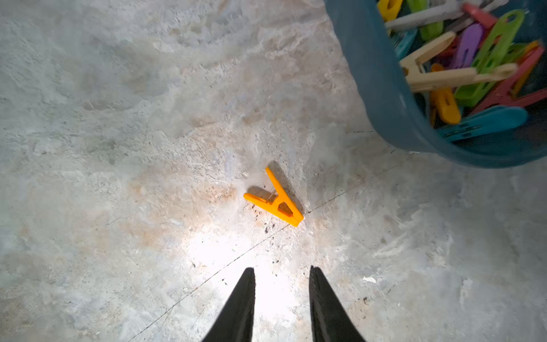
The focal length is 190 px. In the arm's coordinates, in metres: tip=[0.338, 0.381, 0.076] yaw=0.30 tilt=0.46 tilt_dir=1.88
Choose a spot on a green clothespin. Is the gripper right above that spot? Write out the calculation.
Green clothespin: at (491, 55)
Spot straight below the gripper: (277, 234)
Error right in the image ≈ 0.144 m
Error up in the image ≈ 0.125 m
Image right, in the arm's axes = (cos(yaw), sin(yaw)) = (cos(0.30), sin(0.30)) = (0.955, 0.296)
Image up, in the arm's axes = (-sin(yaw), cos(yaw)) = (-0.296, 0.955)
Move = error right * image right + error up * image up = 0.144 * (0.955, 0.296) + 0.125 * (-0.296, 0.955) = (0.101, 0.162) m
Goal = tip + move = (0.338, 0.381) + (0.101, 0.162) = (0.439, 0.543) m
Length of the move = sqrt(0.101^2 + 0.162^2) = 0.191 m
Lined up (within 0.02 m)? 0.191 >= 0.02, so no
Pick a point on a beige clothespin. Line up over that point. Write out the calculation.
Beige clothespin: at (422, 81)
Spot straight below the gripper: (277, 234)
Error right in the image ≈ 0.097 m
Error up in the image ≈ 0.107 m
Image right, in the arm's axes = (cos(yaw), sin(yaw)) = (cos(0.30), sin(0.30)) = (0.955, 0.296)
Image up, in the arm's axes = (-sin(yaw), cos(yaw)) = (-0.296, 0.955)
Move = error right * image right + error up * image up = 0.097 * (0.955, 0.296) + 0.107 * (-0.296, 0.955) = (0.061, 0.131) m
Goal = tip + move = (0.338, 0.381) + (0.061, 0.131) = (0.399, 0.512) m
Length of the move = sqrt(0.061^2 + 0.131^2) = 0.145 m
Lined up already (within 0.02 m)? 0.145 >= 0.02, so no
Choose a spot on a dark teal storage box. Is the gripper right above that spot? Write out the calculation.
Dark teal storage box: at (397, 101)
Spot straight below the gripper: (277, 234)
Error right in the image ≈ 0.059 m
Error up in the image ≈ 0.082 m
Image right, in the arm's axes = (cos(yaw), sin(yaw)) = (cos(0.30), sin(0.30)) = (0.955, 0.296)
Image up, in the arm's axes = (-sin(yaw), cos(yaw)) = (-0.296, 0.955)
Move = error right * image right + error up * image up = 0.059 * (0.955, 0.296) + 0.082 * (-0.296, 0.955) = (0.032, 0.096) m
Goal = tip + move = (0.338, 0.381) + (0.032, 0.096) = (0.370, 0.477) m
Length of the move = sqrt(0.032^2 + 0.096^2) = 0.101 m
Lined up (within 0.02 m)? 0.101 >= 0.02, so no
